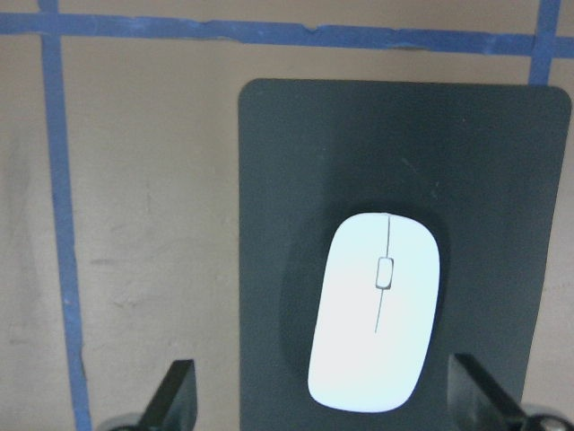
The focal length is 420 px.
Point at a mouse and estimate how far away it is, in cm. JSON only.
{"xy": [379, 291], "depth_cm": 20.5}
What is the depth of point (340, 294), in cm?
20.5
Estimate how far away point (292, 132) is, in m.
0.209
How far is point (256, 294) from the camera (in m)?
0.229
